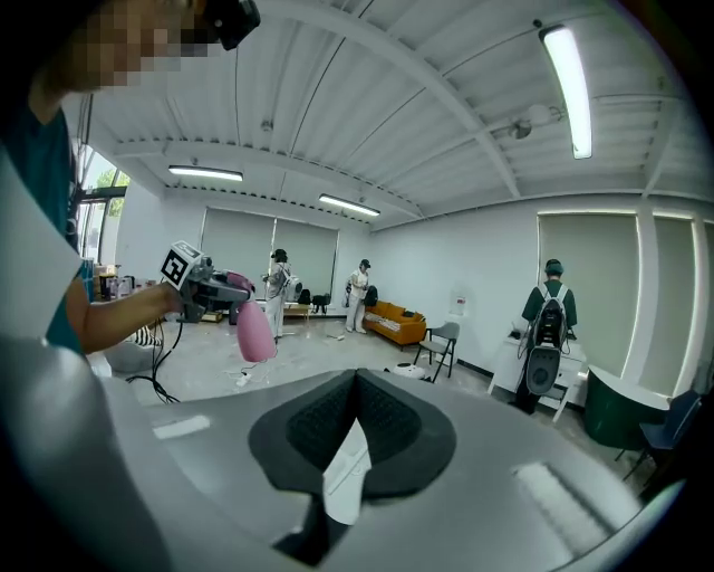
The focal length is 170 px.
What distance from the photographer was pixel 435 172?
7.133 ft

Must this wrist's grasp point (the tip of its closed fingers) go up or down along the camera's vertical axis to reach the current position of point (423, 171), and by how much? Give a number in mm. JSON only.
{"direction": "up", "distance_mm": 1804}

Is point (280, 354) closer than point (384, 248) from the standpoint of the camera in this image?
Yes

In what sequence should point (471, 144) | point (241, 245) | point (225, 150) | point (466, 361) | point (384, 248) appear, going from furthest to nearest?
point (384, 248) → point (241, 245) → point (466, 361) → point (225, 150) → point (471, 144)

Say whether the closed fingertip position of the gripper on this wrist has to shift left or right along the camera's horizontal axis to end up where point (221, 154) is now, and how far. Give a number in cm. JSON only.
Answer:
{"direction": "left", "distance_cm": 196.5}

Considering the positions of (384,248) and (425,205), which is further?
(384,248)

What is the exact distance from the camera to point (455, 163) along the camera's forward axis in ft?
6.07

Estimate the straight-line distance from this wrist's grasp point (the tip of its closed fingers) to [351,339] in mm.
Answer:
3730

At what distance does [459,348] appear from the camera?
279.0 centimetres

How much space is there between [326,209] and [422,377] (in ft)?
14.67

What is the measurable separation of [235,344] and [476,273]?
4.43m

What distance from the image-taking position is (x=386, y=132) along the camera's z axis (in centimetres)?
155.8

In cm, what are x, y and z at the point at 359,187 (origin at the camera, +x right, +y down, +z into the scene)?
(4.8, -174.6, 275.5)

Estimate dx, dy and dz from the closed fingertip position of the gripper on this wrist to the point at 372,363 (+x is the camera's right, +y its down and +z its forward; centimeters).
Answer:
(25.5, 125.0, 253.9)

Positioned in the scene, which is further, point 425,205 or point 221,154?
point 425,205

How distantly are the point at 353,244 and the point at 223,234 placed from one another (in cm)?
371.4

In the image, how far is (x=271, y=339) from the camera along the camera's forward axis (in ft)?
1.25

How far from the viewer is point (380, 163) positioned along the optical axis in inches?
86.71

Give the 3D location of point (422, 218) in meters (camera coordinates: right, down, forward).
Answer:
(1.494, -1.532, 3.579)

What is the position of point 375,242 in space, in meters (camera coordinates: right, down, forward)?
(0.590, -1.361, 5.321)

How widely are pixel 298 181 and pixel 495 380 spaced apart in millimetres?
4684

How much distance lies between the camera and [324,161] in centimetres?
224.7

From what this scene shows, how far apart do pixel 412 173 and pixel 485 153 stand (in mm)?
1140

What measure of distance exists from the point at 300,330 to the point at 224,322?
6.107 feet

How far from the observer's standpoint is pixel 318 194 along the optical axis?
3520mm

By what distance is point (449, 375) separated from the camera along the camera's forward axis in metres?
2.29

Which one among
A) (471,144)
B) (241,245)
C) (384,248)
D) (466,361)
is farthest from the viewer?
(384,248)
